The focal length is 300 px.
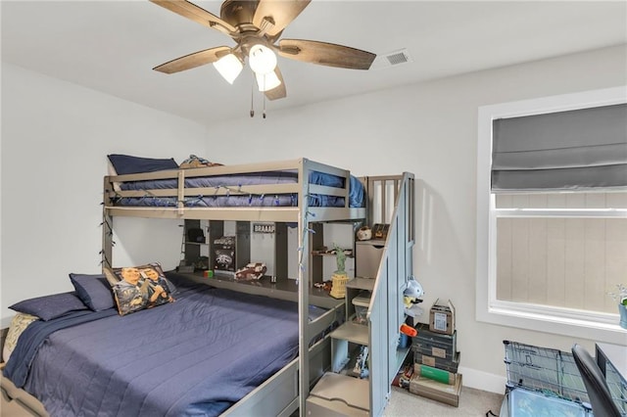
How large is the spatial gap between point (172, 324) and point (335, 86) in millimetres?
2507

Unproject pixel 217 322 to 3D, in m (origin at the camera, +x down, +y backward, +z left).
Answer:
(0.87, -2.31, 0.73)

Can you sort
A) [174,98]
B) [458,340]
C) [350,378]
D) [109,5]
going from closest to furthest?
[109,5] < [350,378] < [458,340] < [174,98]

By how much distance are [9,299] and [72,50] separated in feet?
6.81

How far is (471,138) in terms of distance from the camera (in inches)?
104

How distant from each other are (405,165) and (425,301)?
1.29m

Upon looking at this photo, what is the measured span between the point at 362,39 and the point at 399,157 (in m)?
1.19

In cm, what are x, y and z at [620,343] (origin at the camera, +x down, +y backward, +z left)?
(96, -216, -219)

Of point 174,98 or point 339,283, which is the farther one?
point 174,98

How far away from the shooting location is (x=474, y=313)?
262 cm

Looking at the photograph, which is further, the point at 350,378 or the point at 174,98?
the point at 174,98

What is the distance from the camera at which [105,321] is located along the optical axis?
7.64 feet

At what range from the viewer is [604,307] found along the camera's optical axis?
2330 mm

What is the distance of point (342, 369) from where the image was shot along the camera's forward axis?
2527 mm

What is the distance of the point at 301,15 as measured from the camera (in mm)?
1816

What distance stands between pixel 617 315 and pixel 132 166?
4.45m

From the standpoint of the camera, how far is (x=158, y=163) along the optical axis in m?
3.42

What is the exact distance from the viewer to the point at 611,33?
2027 millimetres

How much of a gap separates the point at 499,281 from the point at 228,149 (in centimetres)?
344

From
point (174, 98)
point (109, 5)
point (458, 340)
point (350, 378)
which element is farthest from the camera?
point (174, 98)

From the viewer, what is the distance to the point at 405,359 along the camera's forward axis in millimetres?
2799

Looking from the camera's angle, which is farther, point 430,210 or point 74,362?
point 430,210

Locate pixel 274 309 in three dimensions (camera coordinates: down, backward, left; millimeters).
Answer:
(874, -2607, 334)
